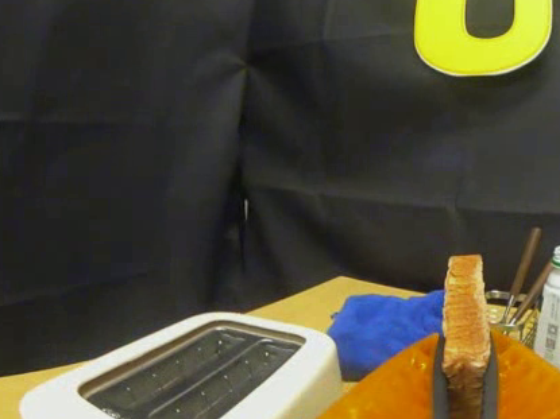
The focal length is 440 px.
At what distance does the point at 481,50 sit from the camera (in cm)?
68.9

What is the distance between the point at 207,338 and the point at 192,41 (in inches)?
36.00

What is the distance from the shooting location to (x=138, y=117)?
95.5 cm

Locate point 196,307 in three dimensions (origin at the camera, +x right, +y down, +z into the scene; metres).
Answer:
(-0.238, 0.288, 1.128)

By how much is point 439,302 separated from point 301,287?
22.12 inches

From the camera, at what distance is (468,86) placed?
713mm

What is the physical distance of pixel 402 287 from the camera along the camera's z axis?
85.7cm

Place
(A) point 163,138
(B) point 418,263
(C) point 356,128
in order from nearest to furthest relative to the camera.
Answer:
(B) point 418,263 → (C) point 356,128 → (A) point 163,138

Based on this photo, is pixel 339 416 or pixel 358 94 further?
pixel 358 94

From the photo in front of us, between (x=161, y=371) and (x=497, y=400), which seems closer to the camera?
(x=497, y=400)

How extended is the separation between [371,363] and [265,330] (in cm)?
20.7

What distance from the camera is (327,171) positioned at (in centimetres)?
96.3

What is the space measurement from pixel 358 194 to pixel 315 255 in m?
0.207

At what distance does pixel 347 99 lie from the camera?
0.907m

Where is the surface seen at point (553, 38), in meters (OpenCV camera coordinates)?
(0.445, -0.340, 0.589)

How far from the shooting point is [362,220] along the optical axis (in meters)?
0.907

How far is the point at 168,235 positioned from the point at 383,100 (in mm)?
616

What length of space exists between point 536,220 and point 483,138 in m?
0.193

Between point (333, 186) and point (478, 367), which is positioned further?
point (333, 186)

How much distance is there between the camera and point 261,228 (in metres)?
1.132

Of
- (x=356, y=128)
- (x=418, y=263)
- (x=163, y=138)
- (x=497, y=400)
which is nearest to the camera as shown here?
(x=497, y=400)

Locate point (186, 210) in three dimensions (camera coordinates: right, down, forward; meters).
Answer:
(-0.235, 0.009, 1.082)

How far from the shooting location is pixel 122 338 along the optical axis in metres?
0.973
